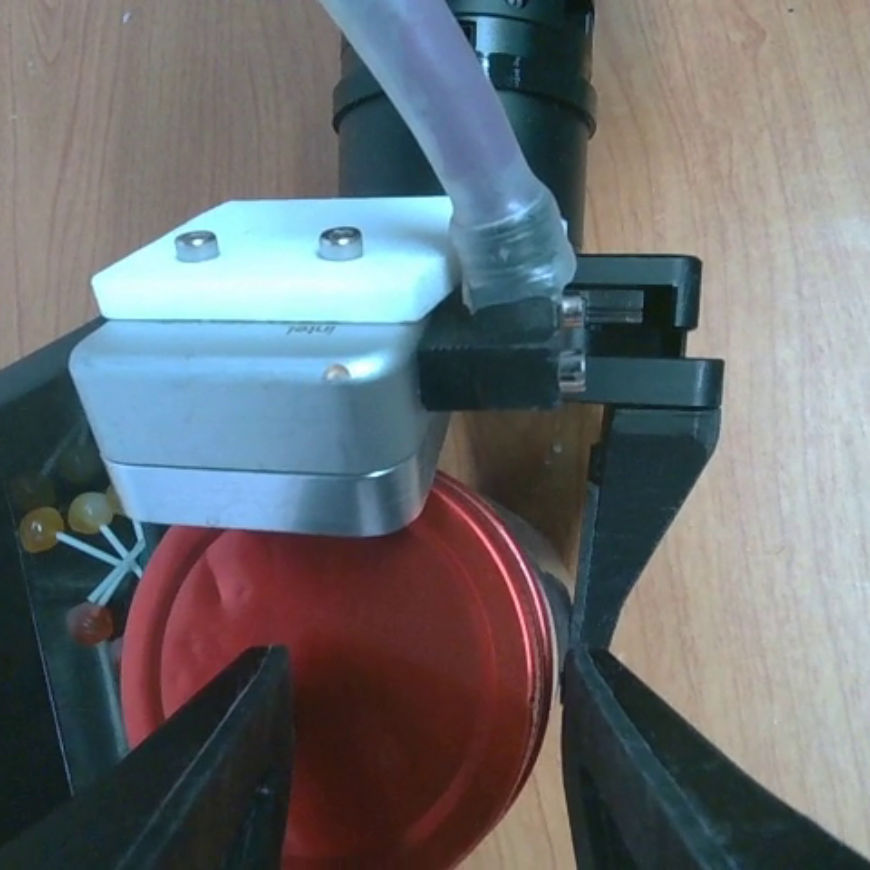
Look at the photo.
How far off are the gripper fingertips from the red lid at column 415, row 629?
0.009 m
